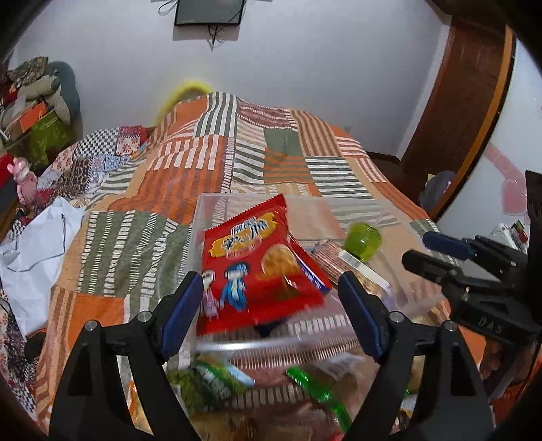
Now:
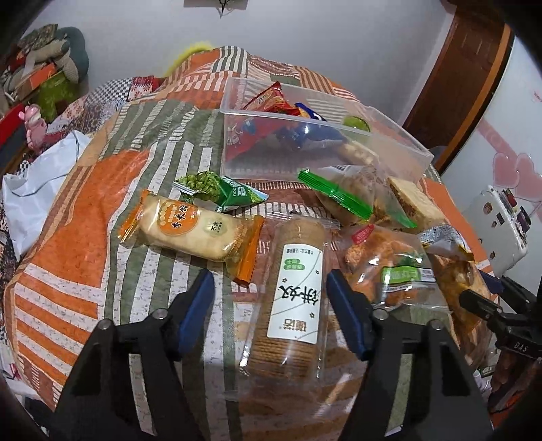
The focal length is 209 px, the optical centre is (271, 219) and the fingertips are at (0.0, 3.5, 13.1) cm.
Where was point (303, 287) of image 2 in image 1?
out of view
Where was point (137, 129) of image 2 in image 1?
[107, 260]
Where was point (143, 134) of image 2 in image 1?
[113, 275]
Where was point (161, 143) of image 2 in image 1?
[133, 298]
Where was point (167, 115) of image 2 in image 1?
[136, 242]
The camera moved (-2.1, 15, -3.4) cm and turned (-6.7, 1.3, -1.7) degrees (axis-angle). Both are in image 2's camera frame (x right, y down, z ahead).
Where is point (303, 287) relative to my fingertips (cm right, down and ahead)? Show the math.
In image 1: out of view, so can't triangulate
Depth ≈ 10.6 cm
Right of the camera ≈ 1.7 cm
Down from the camera ≈ 3.6 cm
From the fingertips = (right, down, depth) - fingertips = (1.7, 3.6, 10.6) - (0.0, 3.5, 13.1) = (1.7, 0.1, -2.5) cm
Between the fingers? yes
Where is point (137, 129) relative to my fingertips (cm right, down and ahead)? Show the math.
In image 1: (107, 260)
Lens distortion: too large to triangulate
Depth ≈ 22.9 cm
Right of the camera ≈ -18.9 cm
Down from the camera ≈ -12.6 cm
From the fingertips = (right, down, depth) - fingertips = (-18.9, -12.6, 22.9) - (0.0, 3.5, 13.1) = (-18.9, -16.1, 9.8) cm
Between the fingers? no
